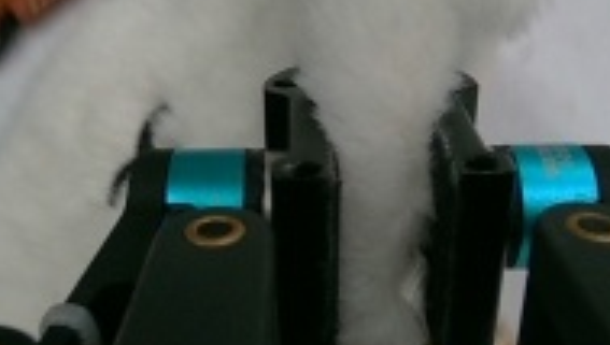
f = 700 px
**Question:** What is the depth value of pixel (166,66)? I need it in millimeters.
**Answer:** That's 154 mm.

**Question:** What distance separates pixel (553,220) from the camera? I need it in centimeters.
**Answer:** Roughly 7.6 cm from the viewpoint.

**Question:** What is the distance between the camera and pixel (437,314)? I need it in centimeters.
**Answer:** The camera is 9.2 cm from pixel (437,314).

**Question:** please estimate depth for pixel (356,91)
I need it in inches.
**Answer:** Close to 3.8 in.

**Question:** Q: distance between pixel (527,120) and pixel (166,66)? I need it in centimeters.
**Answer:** That's roughly 8.9 cm.

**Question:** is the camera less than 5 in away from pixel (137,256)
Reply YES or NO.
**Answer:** YES

